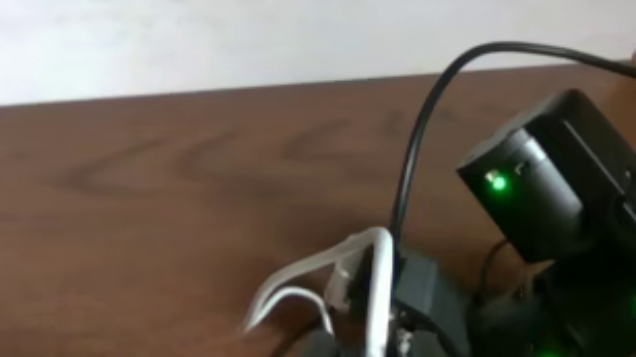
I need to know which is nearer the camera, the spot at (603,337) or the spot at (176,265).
the spot at (603,337)
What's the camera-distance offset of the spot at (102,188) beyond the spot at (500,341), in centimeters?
23.2 cm
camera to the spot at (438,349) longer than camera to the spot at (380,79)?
nope
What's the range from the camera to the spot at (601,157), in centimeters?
28.4 cm
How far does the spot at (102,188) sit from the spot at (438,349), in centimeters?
51.5 cm
